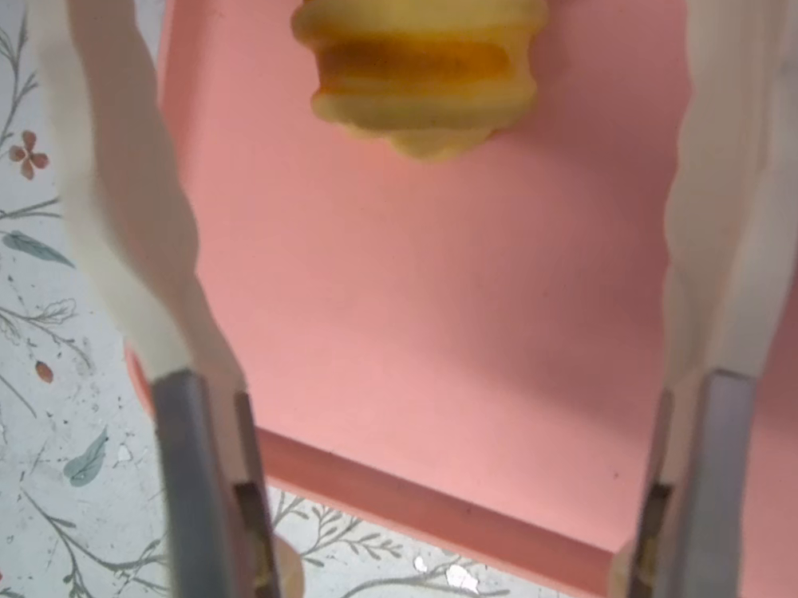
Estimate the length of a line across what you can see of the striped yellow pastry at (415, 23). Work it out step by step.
True size ≈ 5.5 cm
Opposite edges: (292, 23), (543, 23)
Apparent size = 543 − 292 = 251 px
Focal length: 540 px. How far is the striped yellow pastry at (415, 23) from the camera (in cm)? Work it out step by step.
Depth = focal length × true size ÷ apparent size = 540 × 5.5 ÷ 251 = 11.8 cm
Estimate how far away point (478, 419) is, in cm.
16.1
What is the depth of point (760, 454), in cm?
14.9
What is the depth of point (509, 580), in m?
0.170
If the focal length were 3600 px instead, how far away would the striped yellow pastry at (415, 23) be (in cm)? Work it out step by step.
Depth = focal length × true size ÷ apparent size = 3600 × 5.5 ÷ 251 = 78.9 cm
